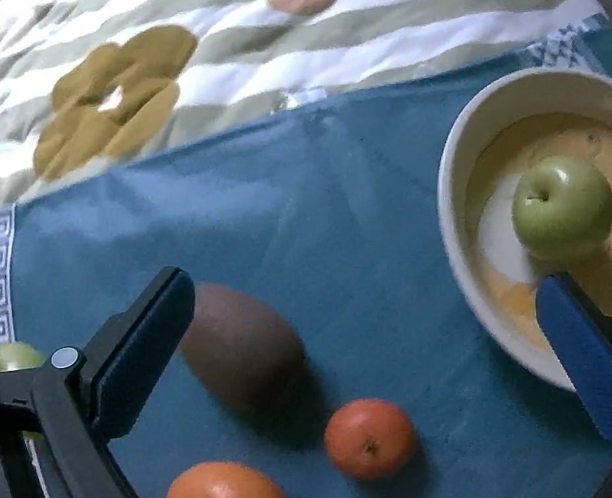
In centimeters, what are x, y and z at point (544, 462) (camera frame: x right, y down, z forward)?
(11.1, 11.7, 16.0)

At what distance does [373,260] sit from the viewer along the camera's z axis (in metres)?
0.208

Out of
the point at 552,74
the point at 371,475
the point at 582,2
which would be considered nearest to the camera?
the point at 371,475

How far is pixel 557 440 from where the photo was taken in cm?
16.3

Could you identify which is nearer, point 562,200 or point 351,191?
point 562,200

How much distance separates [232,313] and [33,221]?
6.77 inches

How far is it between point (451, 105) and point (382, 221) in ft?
0.313

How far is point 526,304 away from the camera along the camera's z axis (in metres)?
0.186

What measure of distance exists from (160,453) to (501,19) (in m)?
0.644

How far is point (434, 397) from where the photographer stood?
0.594 feet

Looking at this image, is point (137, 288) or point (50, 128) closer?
point (137, 288)

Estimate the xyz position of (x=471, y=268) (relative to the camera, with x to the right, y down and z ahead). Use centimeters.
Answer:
(7.5, 1.1, 17.6)

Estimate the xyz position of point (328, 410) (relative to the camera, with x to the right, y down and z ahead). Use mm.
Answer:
(8, 78, 185)

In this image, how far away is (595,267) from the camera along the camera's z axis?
0.186 meters

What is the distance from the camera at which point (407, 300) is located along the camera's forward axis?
19.9cm

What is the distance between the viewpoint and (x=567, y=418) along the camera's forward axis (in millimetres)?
166

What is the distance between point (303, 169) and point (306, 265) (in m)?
0.057

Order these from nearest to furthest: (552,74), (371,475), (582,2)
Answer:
(371,475) < (552,74) < (582,2)

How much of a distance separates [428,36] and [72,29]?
2.060 feet

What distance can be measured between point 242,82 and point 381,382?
42.9cm

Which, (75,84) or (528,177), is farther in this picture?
(75,84)

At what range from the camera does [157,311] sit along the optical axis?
96mm

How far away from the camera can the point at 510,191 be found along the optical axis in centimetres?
20.7
